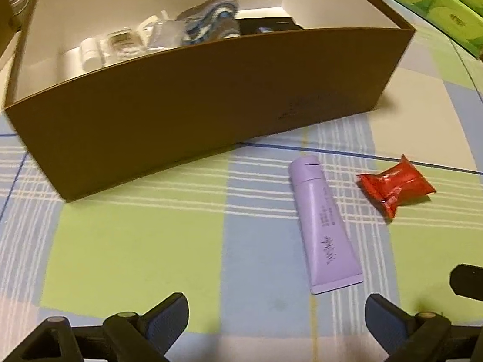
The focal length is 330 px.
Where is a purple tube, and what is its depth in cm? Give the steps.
Position in the image: (324, 226)
Endpoints: (313, 155), (337, 289)
Apparent size = √((337 - 313)² + (289 - 155)²) = 136 px
Physical size ≈ 11.3 cm
Depth = focal length × physical size / apparent size = 330 × 11.3 / 136 = 27.4 cm
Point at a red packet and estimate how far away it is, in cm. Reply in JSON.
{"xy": [395, 186], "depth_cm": 27.6}
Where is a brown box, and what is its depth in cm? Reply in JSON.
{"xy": [208, 108], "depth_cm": 23.3}
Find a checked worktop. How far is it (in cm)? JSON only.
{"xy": [120, 247], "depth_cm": 23.3}
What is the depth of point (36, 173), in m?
0.245
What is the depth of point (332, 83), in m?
0.273
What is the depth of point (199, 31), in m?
0.318
